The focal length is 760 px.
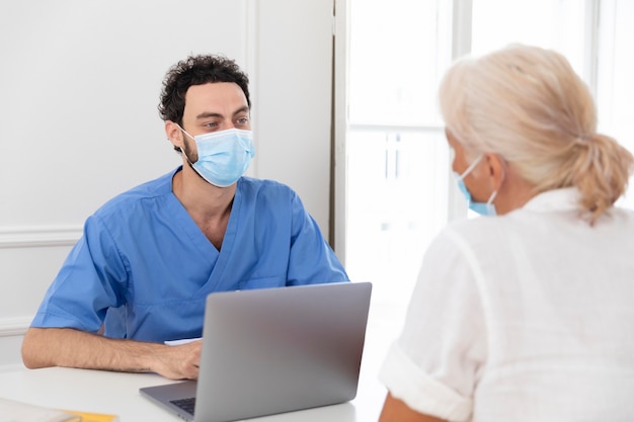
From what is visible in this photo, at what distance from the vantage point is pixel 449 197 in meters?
3.13

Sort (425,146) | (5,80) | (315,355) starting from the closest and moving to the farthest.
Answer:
1. (315,355)
2. (5,80)
3. (425,146)

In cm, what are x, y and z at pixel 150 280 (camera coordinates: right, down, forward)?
(-40, 17, 179)

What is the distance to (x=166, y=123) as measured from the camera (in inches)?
78.5

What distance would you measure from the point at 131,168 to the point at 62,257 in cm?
35

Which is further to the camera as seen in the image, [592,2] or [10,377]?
[592,2]

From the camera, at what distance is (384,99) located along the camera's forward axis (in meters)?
3.04

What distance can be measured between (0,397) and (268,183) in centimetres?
92

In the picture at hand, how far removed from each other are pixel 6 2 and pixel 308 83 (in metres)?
1.03

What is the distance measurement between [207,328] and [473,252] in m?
0.46

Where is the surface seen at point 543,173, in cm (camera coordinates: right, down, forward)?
(29, -5, 96)

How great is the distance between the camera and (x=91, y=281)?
5.49 ft

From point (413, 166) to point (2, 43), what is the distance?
64.8 inches

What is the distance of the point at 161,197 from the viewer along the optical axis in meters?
1.87

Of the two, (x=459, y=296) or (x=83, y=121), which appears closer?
(x=459, y=296)

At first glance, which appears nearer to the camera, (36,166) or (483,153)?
(483,153)

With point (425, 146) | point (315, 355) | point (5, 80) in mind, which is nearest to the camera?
point (315, 355)

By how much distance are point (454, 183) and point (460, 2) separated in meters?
0.74

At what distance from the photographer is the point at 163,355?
59.0 inches

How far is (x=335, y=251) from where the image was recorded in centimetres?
278

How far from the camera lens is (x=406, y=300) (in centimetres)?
314

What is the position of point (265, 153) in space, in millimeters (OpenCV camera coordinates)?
(-181, -205, 2680)

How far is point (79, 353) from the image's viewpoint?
155cm
